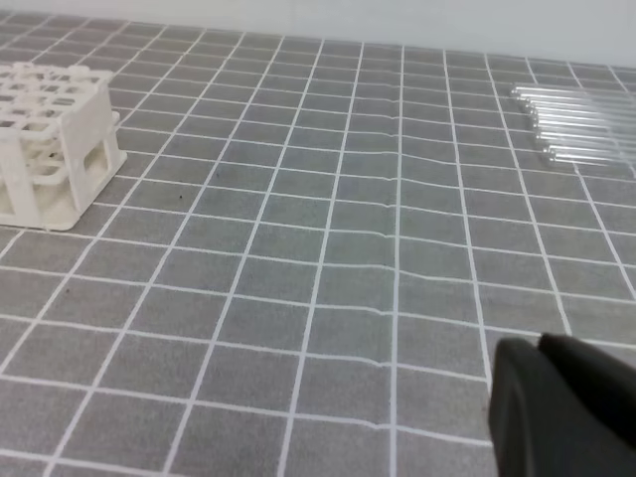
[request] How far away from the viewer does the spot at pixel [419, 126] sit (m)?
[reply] 0.539 m.
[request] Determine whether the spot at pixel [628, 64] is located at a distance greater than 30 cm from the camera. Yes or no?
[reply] Yes.
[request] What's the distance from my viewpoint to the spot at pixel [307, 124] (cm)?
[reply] 53.1 cm.
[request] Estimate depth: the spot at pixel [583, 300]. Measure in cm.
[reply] 35.4 cm.
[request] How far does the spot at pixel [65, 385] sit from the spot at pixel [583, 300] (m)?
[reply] 0.285 m.
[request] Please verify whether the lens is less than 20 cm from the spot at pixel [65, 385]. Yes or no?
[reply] No.
